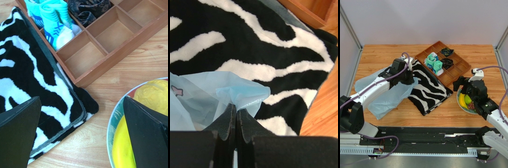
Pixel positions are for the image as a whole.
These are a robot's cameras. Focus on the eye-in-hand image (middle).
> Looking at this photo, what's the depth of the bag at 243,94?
~141 mm
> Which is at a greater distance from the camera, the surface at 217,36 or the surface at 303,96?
The surface at 303,96
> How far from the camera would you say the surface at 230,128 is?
~82 mm
